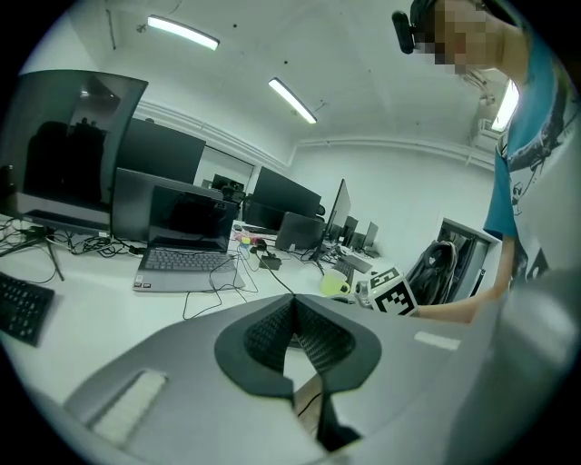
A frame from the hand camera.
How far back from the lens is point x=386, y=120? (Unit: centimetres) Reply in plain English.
Around 192.6 centimetres.
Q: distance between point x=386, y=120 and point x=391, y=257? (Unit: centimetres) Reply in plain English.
Around 260.6 centimetres.
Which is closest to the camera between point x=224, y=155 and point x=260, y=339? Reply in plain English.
Point x=260, y=339 is closest.
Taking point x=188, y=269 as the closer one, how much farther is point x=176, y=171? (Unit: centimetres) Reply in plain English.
Estimated 12.6 centimetres.
